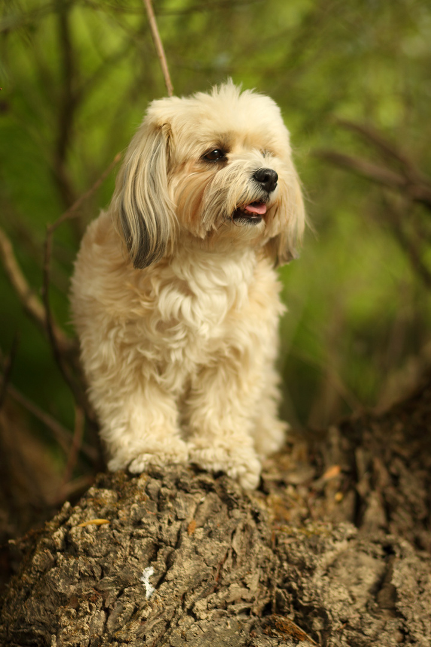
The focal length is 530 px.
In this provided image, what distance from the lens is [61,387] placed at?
647cm

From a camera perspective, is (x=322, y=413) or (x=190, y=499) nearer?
(x=190, y=499)

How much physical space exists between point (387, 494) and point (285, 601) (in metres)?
0.84

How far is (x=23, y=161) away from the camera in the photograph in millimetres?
5449

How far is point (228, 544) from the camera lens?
179 centimetres

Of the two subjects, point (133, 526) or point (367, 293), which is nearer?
point (133, 526)

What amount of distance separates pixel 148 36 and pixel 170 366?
248cm

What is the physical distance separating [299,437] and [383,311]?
446cm

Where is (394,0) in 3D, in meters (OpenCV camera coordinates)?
(1.37, -2.47, 4.03)

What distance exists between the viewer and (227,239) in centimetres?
209

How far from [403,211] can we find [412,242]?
295 millimetres

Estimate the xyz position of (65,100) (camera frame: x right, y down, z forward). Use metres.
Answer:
(-1.22, -1.81, 4.29)

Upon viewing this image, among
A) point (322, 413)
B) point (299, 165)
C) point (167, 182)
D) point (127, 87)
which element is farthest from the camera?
point (322, 413)

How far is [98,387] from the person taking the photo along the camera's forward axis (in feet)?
7.34

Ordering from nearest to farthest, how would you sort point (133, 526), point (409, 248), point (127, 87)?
point (133, 526)
point (409, 248)
point (127, 87)

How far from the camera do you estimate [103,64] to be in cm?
438

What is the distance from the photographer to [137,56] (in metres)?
4.40

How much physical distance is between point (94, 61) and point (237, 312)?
4.46 metres

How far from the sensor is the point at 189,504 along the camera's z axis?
73.2 inches

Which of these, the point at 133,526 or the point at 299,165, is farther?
the point at 299,165

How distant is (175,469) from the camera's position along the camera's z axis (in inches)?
79.0

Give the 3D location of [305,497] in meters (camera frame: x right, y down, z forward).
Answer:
(0.40, 0.77, 2.32)

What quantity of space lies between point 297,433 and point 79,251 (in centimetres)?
161
